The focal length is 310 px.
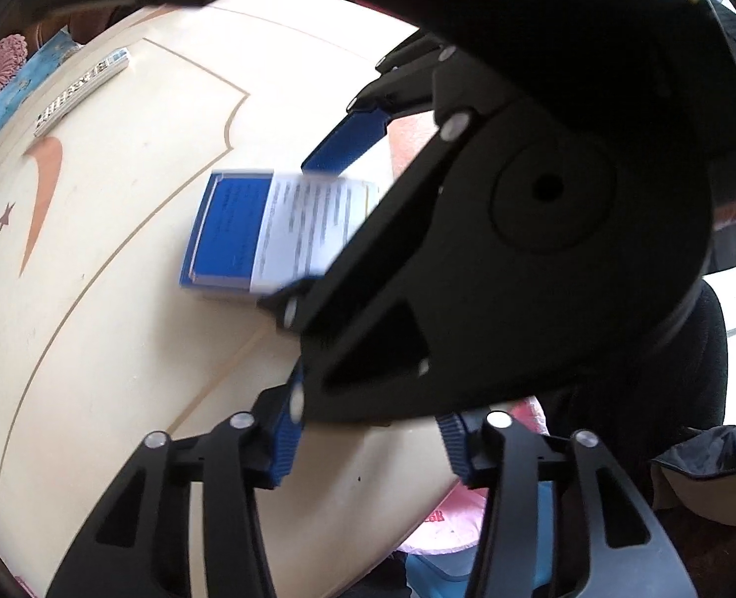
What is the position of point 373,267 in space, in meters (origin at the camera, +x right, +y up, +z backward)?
(0.001, 0.007, -0.068)

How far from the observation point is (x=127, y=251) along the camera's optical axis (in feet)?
0.438

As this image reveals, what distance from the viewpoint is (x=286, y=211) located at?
0.127 metres

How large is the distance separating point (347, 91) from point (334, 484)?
0.802 feet

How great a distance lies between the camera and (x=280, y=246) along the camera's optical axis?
0.401 feet

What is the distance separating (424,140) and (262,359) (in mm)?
163

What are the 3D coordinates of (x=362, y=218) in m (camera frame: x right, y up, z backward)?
(-0.002, 0.035, -0.131)

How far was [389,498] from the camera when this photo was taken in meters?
0.120

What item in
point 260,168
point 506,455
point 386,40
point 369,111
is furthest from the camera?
point 386,40

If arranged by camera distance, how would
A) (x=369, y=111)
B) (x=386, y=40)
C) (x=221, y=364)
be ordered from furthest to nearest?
(x=386, y=40) > (x=221, y=364) > (x=369, y=111)

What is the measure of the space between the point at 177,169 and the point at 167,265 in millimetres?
66

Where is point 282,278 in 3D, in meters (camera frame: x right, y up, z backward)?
(-0.034, 0.008, -0.119)

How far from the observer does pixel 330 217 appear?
12.9cm

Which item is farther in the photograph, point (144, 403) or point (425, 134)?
point (425, 134)

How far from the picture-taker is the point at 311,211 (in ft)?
0.421

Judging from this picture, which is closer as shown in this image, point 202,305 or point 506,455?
point 506,455

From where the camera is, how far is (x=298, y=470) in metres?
0.119

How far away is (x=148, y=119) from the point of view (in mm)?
160

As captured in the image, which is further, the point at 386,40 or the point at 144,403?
the point at 386,40

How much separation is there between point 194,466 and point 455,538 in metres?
0.388

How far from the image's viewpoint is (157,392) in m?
0.118

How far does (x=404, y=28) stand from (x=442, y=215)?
1.102 feet

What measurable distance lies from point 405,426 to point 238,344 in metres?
0.085
